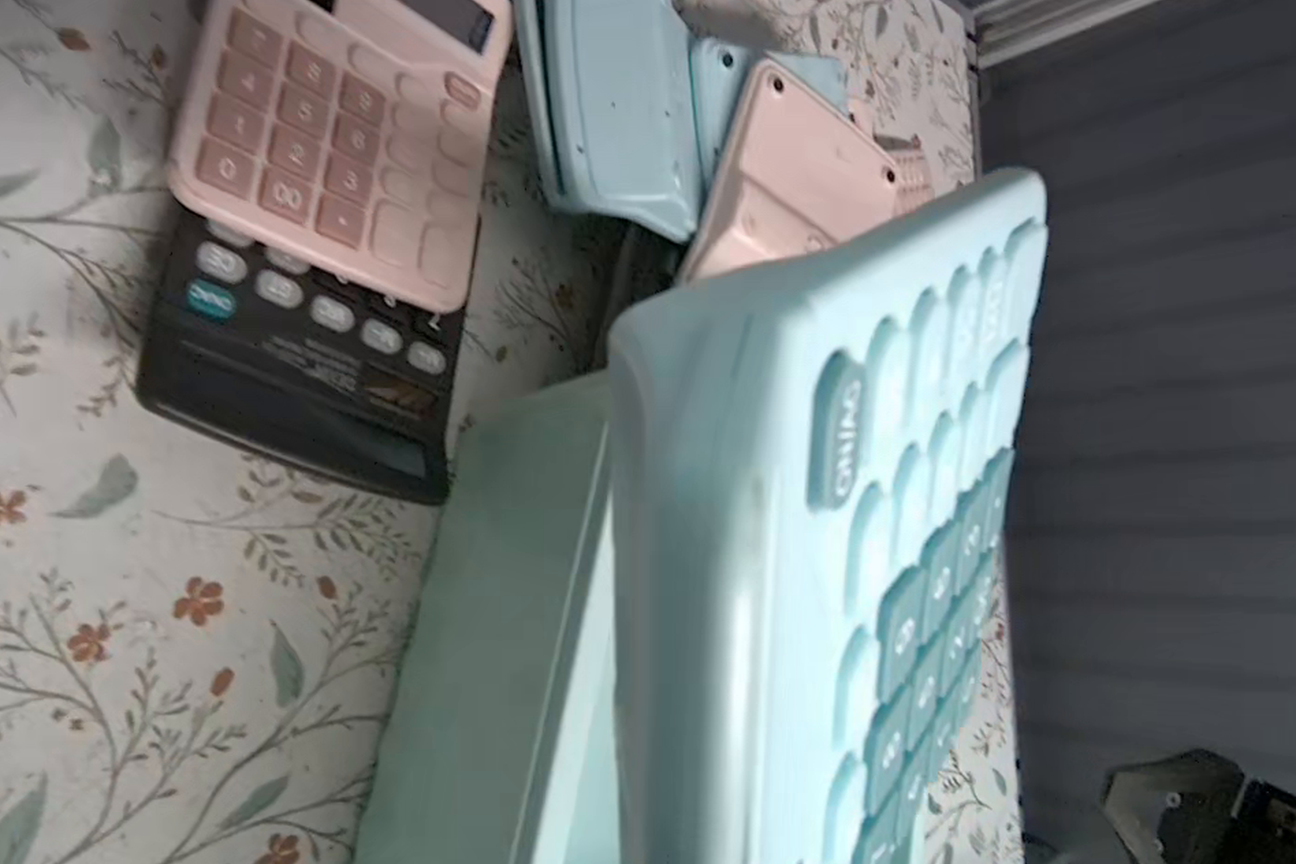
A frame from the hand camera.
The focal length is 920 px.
Question: What's the camera depth reading for the black calculator? Measure in meters.
Answer: 0.343 m

Question: How long is the black calculator at its longest point? Measure in meters.
Answer: 0.117 m

